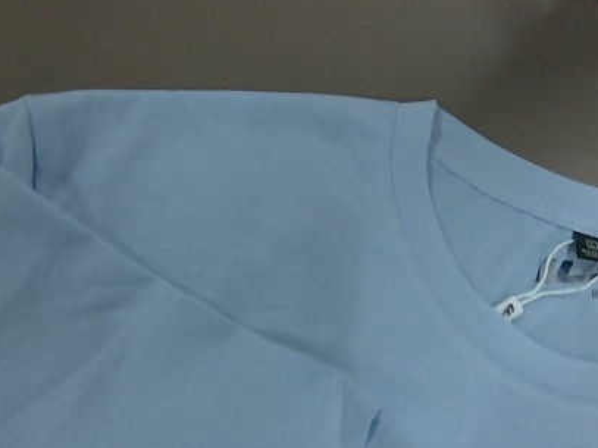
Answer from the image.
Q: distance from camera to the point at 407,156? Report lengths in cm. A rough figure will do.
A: The distance between the lens and the point at 407,156 is 29 centimeters.
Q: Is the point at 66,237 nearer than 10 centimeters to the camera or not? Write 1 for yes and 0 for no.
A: 0
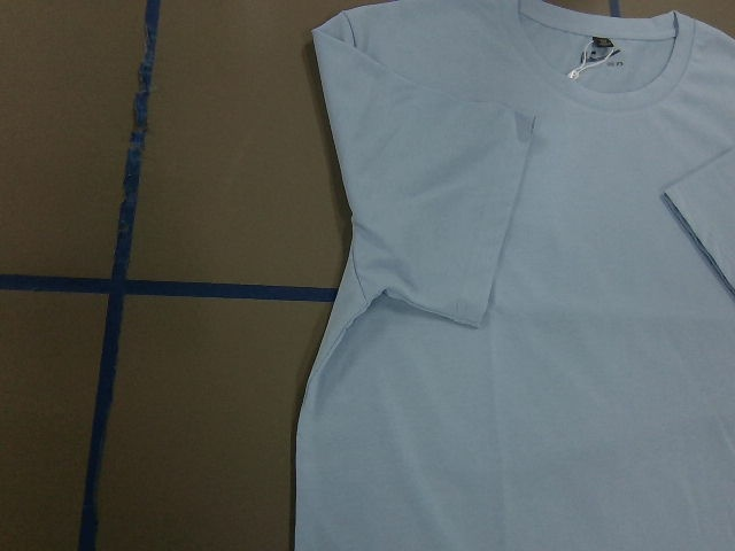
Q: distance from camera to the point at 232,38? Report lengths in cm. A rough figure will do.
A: The distance between the lens and the point at 232,38 is 41 centimeters.
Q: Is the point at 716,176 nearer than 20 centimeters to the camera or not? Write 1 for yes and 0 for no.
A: 0
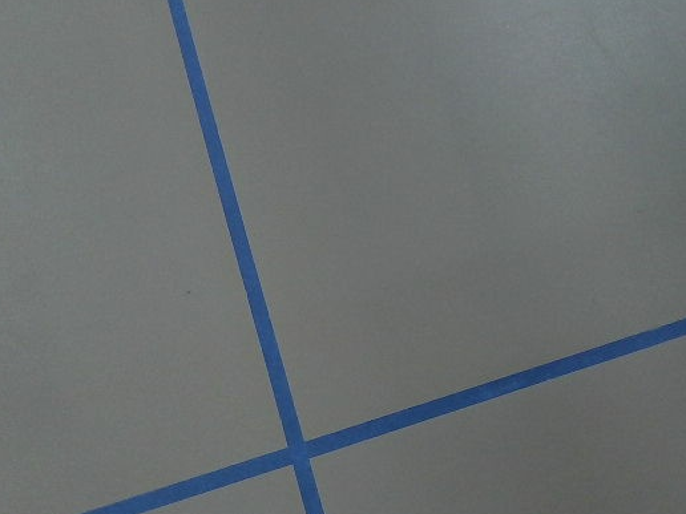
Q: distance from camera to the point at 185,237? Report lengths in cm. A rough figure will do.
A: The distance between the lens and the point at 185,237 is 40 centimeters.
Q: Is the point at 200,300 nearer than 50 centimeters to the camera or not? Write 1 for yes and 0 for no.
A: 1
